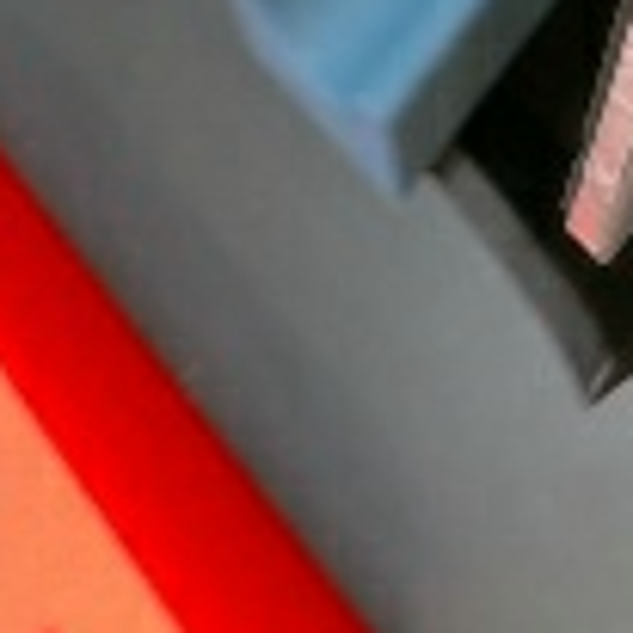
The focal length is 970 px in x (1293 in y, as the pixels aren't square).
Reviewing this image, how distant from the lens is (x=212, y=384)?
0.897 ft

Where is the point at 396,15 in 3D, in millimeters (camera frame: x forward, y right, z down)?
(157, 13, -38)

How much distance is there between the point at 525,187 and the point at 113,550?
0.12m

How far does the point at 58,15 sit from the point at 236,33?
0.07 metres

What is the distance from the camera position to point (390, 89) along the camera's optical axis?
142 mm

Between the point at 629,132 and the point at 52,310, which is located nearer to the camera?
the point at 629,132

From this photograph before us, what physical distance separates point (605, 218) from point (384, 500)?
12.8 cm

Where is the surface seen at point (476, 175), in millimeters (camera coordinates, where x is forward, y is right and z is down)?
(160, 27, -18)

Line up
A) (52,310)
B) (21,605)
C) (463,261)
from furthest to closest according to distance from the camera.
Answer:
(52,310) > (21,605) > (463,261)

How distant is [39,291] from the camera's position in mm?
275

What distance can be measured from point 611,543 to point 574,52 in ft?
0.26

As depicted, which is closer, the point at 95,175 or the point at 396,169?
the point at 396,169

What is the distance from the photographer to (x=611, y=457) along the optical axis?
0.696 feet

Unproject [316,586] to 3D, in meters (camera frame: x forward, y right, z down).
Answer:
(0.253, 0.000, 0.051)

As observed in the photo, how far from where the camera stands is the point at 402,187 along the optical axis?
154 millimetres

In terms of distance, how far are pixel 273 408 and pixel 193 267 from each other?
0.04m

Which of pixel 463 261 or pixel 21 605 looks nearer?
pixel 463 261

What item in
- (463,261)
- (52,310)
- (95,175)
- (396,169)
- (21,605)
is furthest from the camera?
(95,175)

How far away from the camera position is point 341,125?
0.16m

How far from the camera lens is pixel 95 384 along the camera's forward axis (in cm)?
26.0

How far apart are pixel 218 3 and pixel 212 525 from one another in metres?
0.10

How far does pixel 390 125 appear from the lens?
14.3 centimetres

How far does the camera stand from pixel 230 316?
10.53 inches
